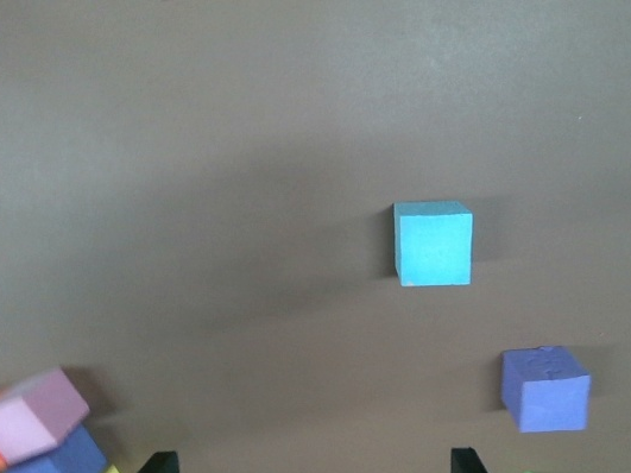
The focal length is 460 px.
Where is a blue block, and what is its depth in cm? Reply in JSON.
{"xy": [433, 231], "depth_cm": 36.9}
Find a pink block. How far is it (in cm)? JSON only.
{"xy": [33, 416], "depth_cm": 44.2}
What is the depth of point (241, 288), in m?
0.454
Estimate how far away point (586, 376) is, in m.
0.416
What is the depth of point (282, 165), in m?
0.410
